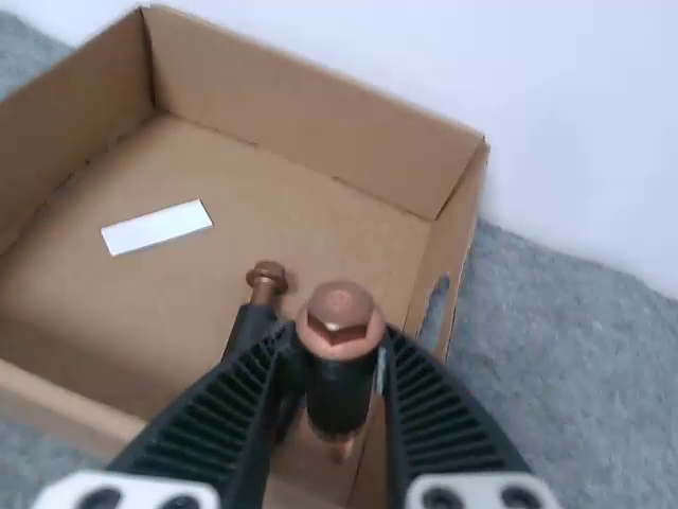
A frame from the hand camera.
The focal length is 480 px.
**I need the length of the white label. A rough figure will do. Reply in plain English.**
Around 2in, longest side.

**Depth estimate for the held sleeve, please. A rough figure will do. Reply in plain English.**
It's 5in away.

**For this image, determine the depth of the cardboard box. A rough figure will do. Reply in plain English.**
About 10in.

